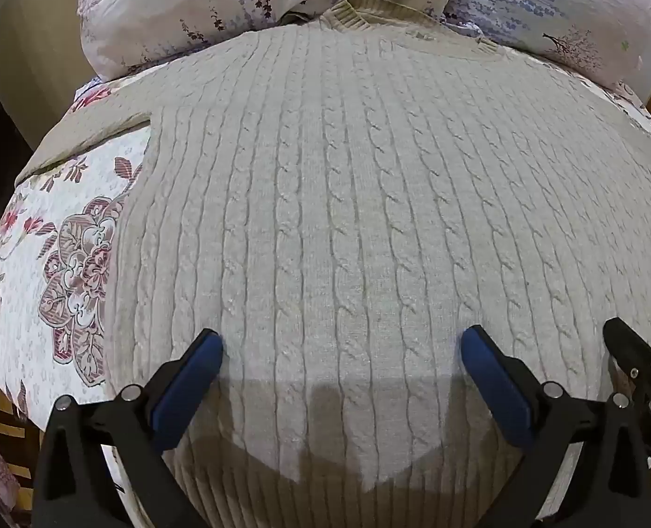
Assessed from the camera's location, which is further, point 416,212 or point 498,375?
point 416,212

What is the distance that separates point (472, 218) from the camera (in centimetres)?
14.0

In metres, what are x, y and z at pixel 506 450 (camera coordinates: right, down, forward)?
(0.080, 0.086, 0.090)

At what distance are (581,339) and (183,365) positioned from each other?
0.617ft

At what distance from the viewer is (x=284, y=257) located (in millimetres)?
135

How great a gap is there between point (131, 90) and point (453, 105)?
37.0 centimetres

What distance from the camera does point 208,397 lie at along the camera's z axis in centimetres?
11.2

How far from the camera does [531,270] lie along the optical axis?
0.125 m

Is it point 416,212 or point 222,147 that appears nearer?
point 416,212

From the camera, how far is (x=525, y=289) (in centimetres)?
12.1

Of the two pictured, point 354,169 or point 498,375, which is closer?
point 498,375

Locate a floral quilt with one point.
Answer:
[65, 247]

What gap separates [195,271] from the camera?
13.6 centimetres

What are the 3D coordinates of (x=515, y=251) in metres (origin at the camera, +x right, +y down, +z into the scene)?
(0.102, -0.006, 0.130)

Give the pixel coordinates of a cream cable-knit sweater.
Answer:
(345,209)

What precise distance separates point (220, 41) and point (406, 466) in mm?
459

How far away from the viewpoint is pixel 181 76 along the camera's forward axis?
0.796 ft

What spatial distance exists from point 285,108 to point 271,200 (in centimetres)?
9.1

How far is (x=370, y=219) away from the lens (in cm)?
14.2
